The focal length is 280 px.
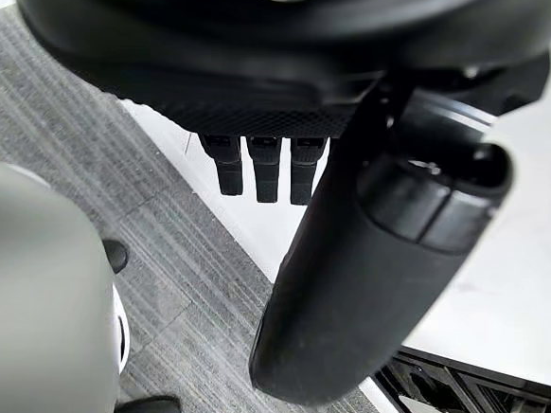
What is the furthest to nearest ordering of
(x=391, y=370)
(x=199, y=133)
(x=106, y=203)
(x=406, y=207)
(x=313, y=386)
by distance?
(x=106, y=203) → (x=391, y=370) → (x=199, y=133) → (x=313, y=386) → (x=406, y=207)

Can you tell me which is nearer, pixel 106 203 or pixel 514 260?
pixel 514 260

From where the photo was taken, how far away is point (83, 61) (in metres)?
0.052

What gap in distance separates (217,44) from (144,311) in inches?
23.21

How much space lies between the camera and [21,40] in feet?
1.819

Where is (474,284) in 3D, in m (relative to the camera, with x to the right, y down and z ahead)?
(0.158, 0.062, 0.215)

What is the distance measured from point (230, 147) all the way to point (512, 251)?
187 millimetres

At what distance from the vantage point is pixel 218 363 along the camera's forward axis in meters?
0.561

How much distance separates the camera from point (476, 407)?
0.324m

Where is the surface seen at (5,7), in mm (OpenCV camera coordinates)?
(-505, -373, 541)

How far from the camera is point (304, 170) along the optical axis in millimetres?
136

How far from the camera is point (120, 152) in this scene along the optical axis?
1.897ft

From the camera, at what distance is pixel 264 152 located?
128mm

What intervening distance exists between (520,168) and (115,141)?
0.631 metres

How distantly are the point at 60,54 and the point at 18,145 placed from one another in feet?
2.076

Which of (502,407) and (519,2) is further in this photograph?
(502,407)

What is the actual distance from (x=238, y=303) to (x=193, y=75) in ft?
1.962

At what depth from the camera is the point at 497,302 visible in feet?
0.688

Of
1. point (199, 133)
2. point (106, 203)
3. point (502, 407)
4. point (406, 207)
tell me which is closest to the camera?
point (406, 207)

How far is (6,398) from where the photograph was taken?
0.135 meters

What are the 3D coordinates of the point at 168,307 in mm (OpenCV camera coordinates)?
(-209, 197, 549)

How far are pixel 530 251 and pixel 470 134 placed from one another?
179 millimetres

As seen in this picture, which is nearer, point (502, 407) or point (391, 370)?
point (502, 407)
